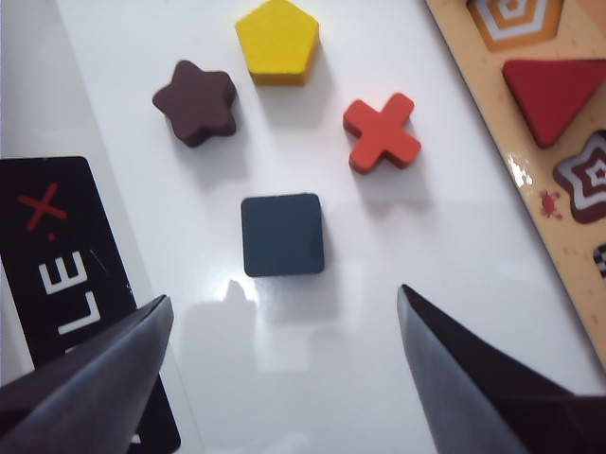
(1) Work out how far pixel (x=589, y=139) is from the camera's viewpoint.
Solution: 16 cm.
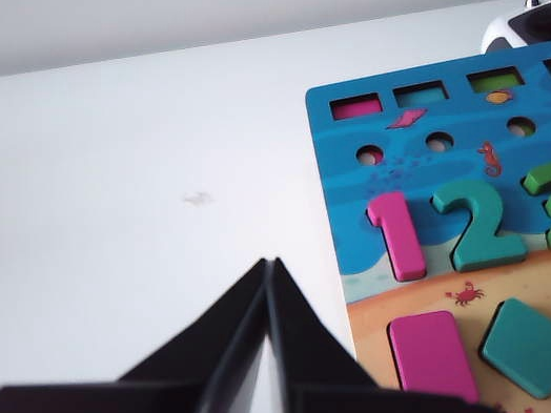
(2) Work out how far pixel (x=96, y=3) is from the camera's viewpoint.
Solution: 49 cm.
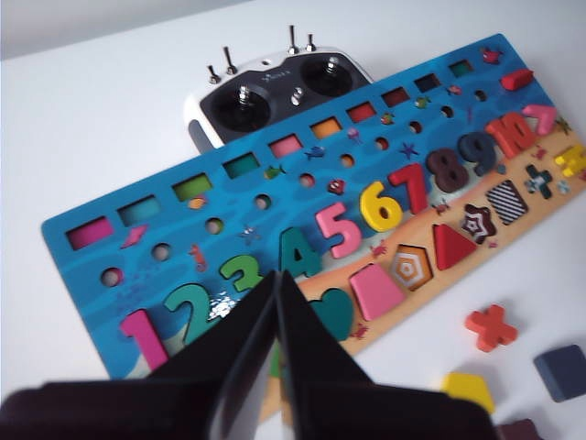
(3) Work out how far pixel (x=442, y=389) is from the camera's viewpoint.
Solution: 27 cm.
